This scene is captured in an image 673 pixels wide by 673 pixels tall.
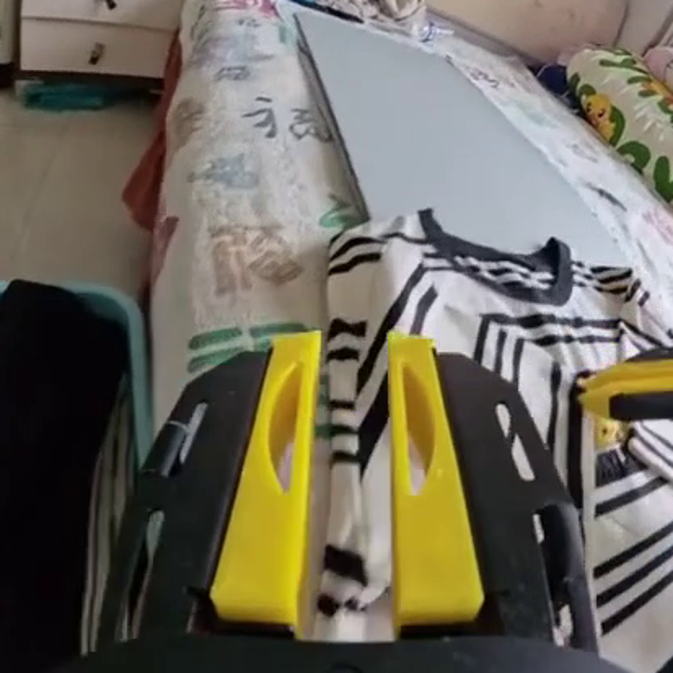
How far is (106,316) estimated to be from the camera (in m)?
0.601

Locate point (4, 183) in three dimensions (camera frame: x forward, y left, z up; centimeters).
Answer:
(109.0, 97.9, 44.1)

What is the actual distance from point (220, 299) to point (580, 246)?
22.48 inches

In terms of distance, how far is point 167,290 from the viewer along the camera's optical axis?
415 mm

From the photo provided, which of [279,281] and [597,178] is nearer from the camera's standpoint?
[279,281]

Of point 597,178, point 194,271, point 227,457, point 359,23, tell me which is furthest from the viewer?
point 359,23

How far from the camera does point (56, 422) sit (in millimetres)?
444

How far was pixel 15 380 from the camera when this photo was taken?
43.9cm

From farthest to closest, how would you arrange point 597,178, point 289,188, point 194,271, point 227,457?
point 597,178 > point 289,188 > point 194,271 > point 227,457

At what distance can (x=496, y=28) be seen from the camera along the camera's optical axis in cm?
206.1

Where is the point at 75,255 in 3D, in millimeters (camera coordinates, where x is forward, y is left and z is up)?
(1031, 655, 201)

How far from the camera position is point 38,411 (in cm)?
43.6

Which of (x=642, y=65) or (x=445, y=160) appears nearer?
(x=445, y=160)

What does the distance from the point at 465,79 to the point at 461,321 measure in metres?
1.134

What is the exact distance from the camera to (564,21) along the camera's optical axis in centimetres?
208.1

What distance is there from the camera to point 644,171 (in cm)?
142.0

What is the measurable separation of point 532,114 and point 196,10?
1087 millimetres

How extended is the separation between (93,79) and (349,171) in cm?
140.2

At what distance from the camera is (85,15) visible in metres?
1.173

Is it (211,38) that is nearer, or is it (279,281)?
(279,281)

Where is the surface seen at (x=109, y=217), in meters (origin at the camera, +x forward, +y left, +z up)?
(1.145, 0.624, 0.323)

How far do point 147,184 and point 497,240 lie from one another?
76.9cm

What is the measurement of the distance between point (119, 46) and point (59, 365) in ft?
4.580
